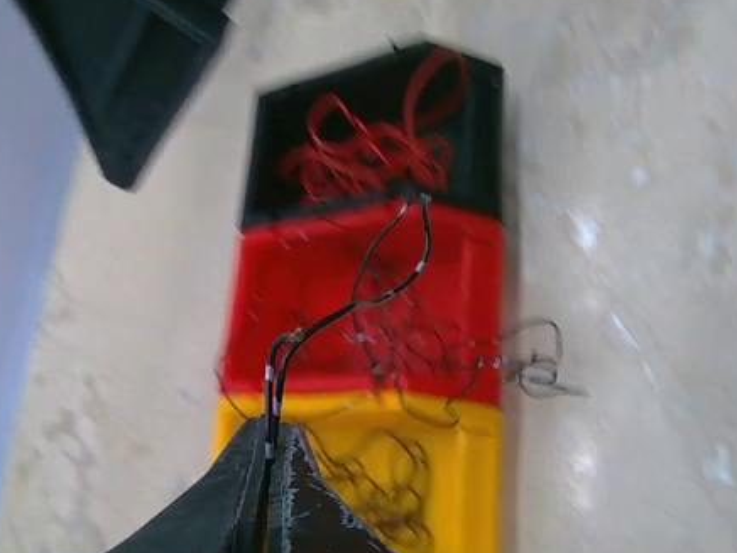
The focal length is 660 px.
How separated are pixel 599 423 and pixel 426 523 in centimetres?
12.4

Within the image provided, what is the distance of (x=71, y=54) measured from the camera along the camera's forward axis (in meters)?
0.207

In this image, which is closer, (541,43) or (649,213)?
(649,213)

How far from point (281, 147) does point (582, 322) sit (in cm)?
25.7

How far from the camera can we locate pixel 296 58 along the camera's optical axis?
0.630m

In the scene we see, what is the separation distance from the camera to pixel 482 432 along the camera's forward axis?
0.389m

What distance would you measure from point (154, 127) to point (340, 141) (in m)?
0.302

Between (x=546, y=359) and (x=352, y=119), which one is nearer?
(x=546, y=359)

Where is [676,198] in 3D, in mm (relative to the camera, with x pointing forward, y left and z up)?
(426, -188, 47)

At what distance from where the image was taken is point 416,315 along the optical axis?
18.72 inches

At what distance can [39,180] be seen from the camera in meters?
0.745

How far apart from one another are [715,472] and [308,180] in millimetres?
329

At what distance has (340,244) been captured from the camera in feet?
1.518

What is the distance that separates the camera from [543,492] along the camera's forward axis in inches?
15.66

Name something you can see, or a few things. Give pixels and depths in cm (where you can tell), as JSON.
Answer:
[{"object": "single dark cable", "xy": [372, 278]}, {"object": "red bin", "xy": [469, 261], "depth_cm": 42.5}]

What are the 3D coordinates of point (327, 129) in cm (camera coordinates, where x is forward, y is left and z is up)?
(52.0, 3.3, 11.3)

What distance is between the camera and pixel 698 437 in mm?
373

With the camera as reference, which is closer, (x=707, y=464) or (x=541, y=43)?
(x=707, y=464)
